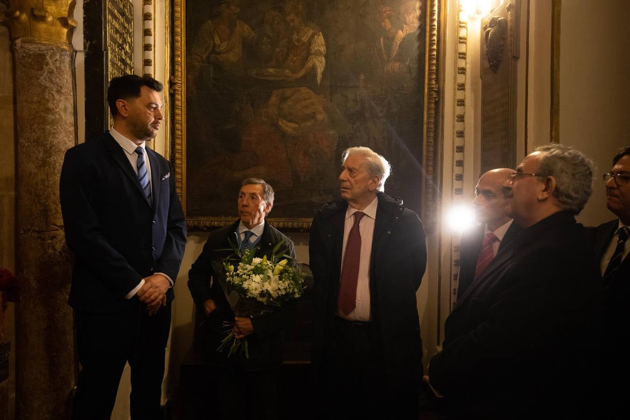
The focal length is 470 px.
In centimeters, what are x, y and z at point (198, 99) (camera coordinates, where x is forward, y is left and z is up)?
(462, 115, 109)

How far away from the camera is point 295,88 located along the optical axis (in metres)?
4.70

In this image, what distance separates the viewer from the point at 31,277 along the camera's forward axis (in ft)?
10.2

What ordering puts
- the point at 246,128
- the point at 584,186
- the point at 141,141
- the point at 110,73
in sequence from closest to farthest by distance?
the point at 584,186, the point at 141,141, the point at 110,73, the point at 246,128

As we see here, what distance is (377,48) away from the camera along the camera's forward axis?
4770mm

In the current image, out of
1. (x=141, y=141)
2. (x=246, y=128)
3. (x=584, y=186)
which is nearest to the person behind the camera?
(x=584, y=186)

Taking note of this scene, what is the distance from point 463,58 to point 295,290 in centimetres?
316

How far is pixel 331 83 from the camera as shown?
4.74m

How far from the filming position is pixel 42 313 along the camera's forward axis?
10.2ft

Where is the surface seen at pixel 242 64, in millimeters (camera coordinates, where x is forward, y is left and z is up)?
(4648, 716, 1448)

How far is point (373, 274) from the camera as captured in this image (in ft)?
9.30

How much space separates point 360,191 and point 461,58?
2.48 m

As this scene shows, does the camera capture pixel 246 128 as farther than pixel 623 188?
Yes

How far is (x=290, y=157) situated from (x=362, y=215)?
6.23 feet

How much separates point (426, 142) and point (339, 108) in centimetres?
96

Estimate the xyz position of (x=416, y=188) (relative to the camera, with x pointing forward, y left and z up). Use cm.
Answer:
(484, -105, 22)

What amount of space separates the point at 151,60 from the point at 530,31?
10.5 feet

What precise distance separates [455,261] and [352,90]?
201 cm

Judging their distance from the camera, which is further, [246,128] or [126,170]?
[246,128]

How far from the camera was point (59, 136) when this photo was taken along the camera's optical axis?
10.3 ft

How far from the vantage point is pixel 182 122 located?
458 centimetres

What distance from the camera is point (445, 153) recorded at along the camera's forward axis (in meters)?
4.72

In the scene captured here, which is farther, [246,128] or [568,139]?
[246,128]
